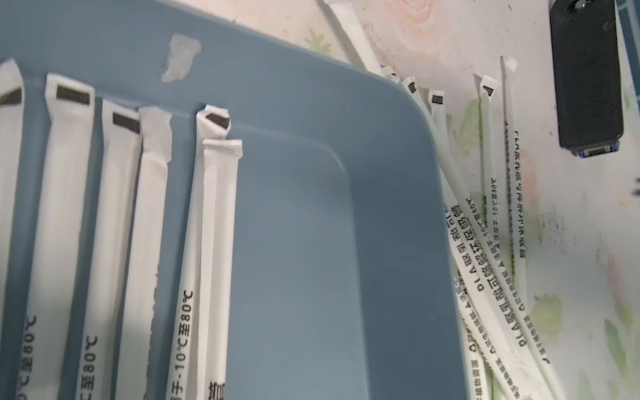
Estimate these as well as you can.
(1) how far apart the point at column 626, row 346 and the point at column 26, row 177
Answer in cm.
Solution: ~47.3 centimeters
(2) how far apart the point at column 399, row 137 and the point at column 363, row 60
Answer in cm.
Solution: ~7.2 centimeters
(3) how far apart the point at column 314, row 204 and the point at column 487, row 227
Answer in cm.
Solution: ~14.9 centimeters
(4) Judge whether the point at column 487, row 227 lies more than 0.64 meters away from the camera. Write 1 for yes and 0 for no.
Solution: 0
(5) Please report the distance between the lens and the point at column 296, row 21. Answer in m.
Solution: ~0.197 meters
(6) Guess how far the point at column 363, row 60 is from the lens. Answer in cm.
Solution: ~22.3 centimeters
